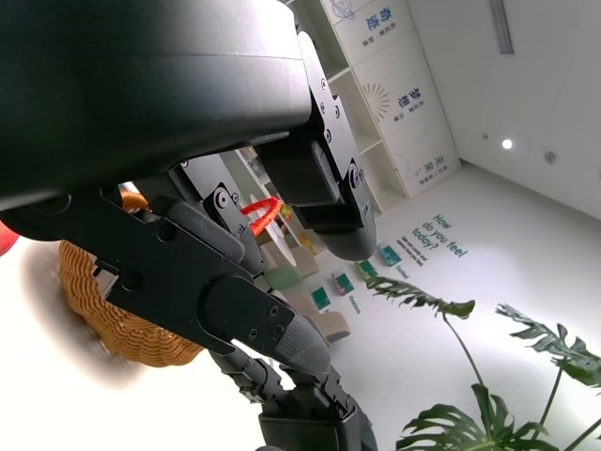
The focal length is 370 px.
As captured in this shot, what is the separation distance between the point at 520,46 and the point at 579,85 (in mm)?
471

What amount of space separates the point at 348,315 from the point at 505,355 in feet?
4.273

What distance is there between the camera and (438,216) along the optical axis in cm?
373.7

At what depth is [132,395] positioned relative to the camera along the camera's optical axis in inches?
14.84

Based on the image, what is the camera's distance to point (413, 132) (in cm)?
388.8

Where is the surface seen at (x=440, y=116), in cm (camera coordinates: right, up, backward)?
(141.6, 114.8, -388.2)

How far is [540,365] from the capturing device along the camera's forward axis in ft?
7.482

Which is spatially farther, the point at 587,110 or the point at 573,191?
the point at 573,191

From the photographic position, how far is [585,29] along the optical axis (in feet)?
6.559

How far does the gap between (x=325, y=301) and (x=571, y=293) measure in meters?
1.983

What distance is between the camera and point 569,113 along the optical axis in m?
2.422

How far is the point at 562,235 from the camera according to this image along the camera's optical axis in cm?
286.2

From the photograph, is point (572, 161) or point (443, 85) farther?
point (443, 85)

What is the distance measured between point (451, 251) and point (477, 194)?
0.772 m

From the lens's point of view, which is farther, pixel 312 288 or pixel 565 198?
pixel 312 288

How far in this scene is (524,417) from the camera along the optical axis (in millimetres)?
2122

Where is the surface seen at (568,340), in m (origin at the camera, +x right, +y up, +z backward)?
(1.647, -0.720, -2.307)
